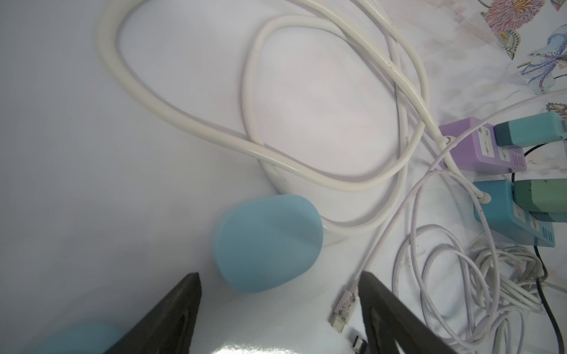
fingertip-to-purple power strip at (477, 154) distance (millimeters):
242
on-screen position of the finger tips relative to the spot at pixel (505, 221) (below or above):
below
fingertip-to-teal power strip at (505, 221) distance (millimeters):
294
